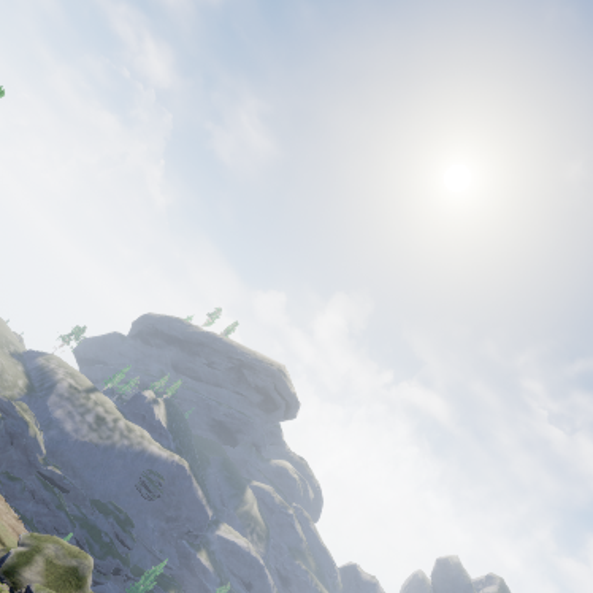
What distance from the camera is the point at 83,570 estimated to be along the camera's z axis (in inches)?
1772

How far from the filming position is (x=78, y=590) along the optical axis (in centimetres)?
4319

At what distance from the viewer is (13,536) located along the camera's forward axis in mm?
59986

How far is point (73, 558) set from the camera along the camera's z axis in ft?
150
